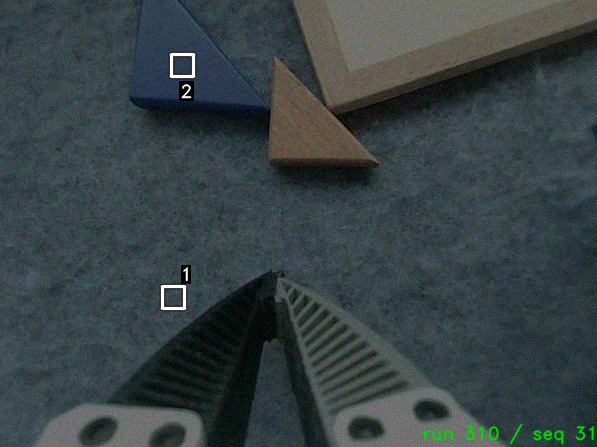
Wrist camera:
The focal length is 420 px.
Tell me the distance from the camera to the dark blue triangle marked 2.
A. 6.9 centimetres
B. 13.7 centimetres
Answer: B
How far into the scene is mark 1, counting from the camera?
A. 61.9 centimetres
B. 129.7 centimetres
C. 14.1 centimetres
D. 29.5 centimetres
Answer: C
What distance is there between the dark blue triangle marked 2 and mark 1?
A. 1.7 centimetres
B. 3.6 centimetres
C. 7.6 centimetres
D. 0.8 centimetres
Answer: C
